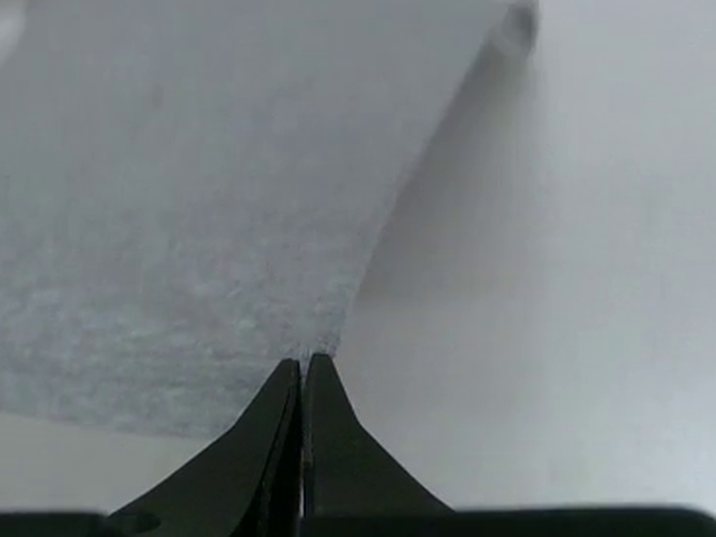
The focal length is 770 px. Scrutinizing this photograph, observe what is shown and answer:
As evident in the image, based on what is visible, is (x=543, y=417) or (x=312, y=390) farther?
(x=543, y=417)

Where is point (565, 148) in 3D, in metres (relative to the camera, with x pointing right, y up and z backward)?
(0.129, 0.075, -0.485)

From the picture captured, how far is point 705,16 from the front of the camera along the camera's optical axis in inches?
19.52

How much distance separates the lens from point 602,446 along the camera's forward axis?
1.321ft

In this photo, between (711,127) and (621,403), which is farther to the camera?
(711,127)

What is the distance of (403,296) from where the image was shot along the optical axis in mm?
474

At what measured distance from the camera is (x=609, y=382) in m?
0.41

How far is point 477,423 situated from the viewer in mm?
427

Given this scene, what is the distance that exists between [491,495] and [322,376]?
303 millimetres

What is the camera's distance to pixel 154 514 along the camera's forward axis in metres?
0.08

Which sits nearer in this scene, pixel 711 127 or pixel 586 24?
pixel 711 127

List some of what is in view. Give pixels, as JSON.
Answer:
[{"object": "shirt", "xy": [96, 228]}]

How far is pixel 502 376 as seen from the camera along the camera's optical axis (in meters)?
0.43

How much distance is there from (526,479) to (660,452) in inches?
2.72

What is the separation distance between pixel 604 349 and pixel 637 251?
6.2 centimetres

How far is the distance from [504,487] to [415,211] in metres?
0.18

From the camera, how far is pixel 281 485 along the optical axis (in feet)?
0.28

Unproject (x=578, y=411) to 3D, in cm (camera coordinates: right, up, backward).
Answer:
(11.8, -7.7, -41.3)
